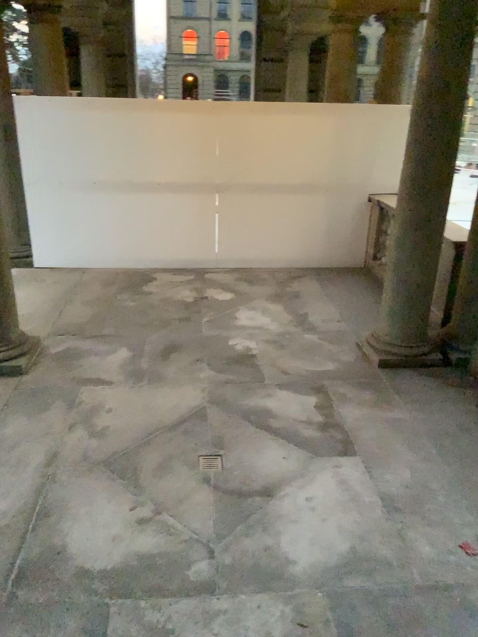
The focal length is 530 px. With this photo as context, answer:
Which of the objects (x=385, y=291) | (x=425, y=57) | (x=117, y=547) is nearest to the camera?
(x=117, y=547)

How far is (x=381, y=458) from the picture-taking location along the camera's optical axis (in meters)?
3.44

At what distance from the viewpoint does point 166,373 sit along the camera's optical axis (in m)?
4.48

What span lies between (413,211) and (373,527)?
2513mm

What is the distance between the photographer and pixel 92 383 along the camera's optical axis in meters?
4.27

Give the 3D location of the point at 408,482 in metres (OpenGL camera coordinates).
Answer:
(1.04, -1.04, -3.22)

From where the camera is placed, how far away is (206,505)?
119 inches

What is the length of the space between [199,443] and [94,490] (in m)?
0.76

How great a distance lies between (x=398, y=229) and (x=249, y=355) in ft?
5.57

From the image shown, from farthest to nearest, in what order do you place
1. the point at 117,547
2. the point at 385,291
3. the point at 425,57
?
the point at 385,291 → the point at 425,57 → the point at 117,547

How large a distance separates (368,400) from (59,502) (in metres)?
2.34

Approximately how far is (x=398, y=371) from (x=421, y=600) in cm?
232

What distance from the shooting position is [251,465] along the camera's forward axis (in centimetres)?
337

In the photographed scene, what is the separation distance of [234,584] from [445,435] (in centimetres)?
192

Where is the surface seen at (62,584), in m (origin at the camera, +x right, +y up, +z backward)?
(-0.83, -1.30, -2.50)

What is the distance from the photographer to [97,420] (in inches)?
149

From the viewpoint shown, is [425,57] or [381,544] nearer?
[381,544]

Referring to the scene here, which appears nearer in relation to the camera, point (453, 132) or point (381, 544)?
point (381, 544)

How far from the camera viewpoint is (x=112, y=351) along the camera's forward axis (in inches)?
190

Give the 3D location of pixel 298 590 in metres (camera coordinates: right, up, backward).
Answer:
(0.29, -1.32, -2.51)

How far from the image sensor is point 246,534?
9.25 ft

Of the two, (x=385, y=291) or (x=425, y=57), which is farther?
(x=385, y=291)

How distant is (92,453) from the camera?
11.2ft
